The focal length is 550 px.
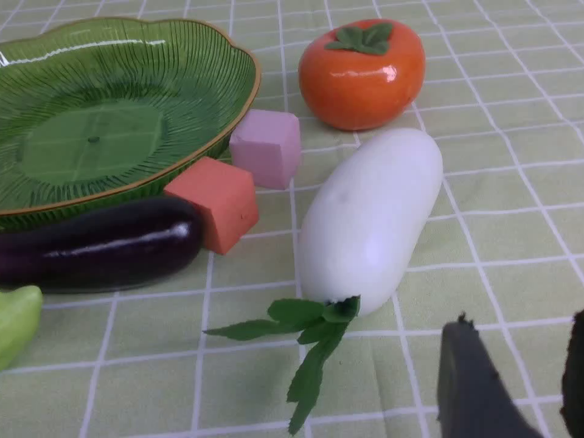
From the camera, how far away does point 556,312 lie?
0.260 metres

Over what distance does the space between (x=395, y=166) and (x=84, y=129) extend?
25.6 cm

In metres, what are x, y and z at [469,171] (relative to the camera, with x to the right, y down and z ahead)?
(0.111, -0.030, 0.344)

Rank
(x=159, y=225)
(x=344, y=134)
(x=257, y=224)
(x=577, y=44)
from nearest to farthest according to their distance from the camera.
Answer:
(x=159, y=225) → (x=257, y=224) → (x=344, y=134) → (x=577, y=44)

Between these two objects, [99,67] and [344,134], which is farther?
[99,67]

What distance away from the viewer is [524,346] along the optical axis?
0.248 m

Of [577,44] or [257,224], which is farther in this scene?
[577,44]

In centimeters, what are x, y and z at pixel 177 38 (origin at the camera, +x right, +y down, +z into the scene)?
(-9.2, -14.6, 45.3)

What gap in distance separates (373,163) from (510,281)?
0.303 feet

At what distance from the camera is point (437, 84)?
42.6cm

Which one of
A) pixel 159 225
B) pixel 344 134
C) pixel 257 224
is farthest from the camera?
pixel 344 134

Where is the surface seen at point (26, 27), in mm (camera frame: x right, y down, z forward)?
(-271, -196, 577)

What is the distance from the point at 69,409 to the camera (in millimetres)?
246

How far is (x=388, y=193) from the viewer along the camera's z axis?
0.252 metres

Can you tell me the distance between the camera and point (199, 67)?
44.7 centimetres

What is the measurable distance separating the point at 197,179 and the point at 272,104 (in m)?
0.142

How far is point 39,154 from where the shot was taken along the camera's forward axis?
0.398m

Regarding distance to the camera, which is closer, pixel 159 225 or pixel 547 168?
pixel 159 225

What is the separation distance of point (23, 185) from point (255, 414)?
235 millimetres

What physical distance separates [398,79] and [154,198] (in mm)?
173

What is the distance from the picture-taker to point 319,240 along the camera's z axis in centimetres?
23.8

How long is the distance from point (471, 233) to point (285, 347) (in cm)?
12.3

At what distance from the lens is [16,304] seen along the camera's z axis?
9.69 inches
